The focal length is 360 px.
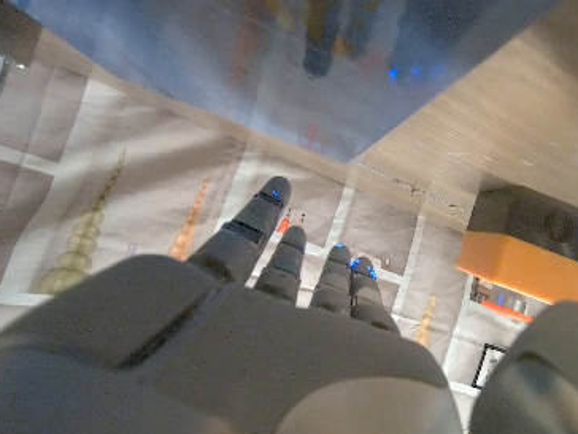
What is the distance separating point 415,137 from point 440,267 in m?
0.56

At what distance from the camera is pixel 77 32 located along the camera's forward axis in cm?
18.9

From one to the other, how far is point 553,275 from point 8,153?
2.130 ft

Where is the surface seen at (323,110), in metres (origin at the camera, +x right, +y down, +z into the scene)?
(0.016, -0.042, 0.153)

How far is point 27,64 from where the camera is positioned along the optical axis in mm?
253

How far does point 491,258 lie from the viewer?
0.22m

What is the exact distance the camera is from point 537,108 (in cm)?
11.3

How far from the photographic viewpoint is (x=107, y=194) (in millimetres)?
576

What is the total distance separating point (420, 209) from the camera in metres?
0.56

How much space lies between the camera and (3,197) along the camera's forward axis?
573 millimetres

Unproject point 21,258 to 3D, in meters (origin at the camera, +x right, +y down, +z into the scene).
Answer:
(-0.332, 0.050, 0.562)

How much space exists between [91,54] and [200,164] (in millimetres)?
372

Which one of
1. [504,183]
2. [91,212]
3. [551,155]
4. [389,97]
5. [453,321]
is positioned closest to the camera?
[389,97]

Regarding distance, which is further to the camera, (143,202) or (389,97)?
(143,202)

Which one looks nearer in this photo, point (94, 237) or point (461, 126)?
point (461, 126)

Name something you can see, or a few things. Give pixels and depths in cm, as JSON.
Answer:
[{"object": "orange box", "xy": [531, 248], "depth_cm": 20.3}]

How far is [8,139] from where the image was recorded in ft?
1.86

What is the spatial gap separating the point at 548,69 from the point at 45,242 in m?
0.61
